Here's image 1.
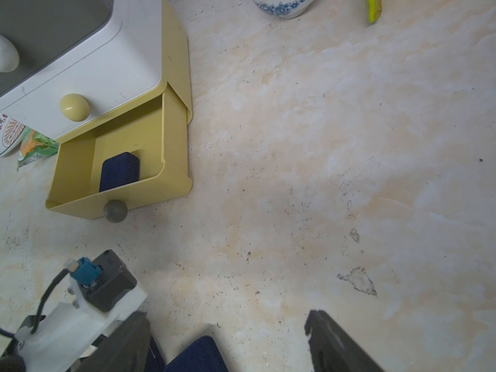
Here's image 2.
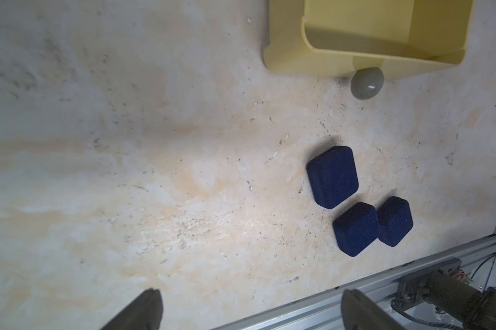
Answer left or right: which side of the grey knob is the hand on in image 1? right
